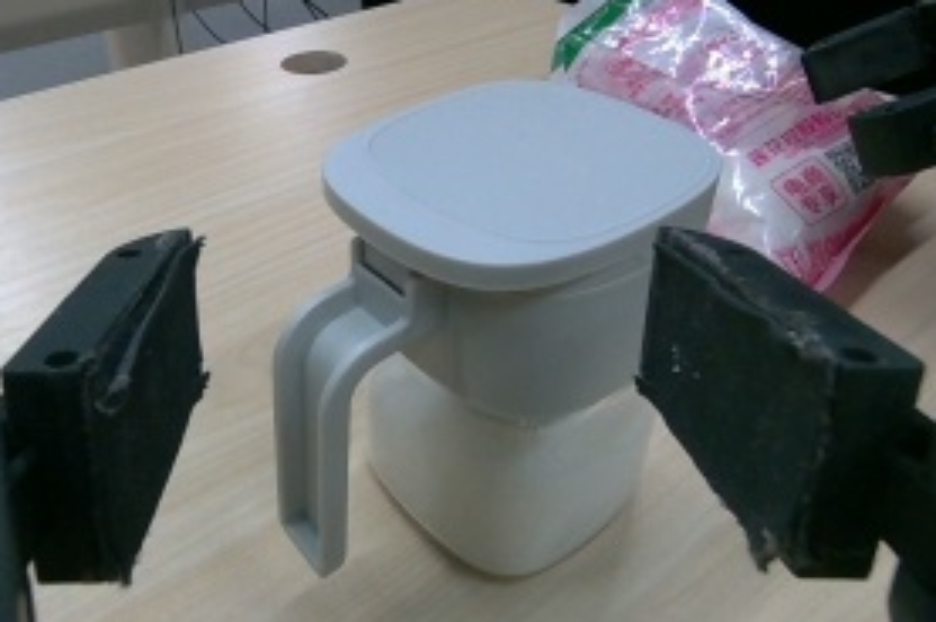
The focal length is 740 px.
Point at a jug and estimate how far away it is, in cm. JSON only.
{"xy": [501, 326], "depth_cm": 15.3}
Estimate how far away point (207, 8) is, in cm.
168.1
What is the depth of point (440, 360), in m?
0.167
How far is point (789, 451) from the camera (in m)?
0.071
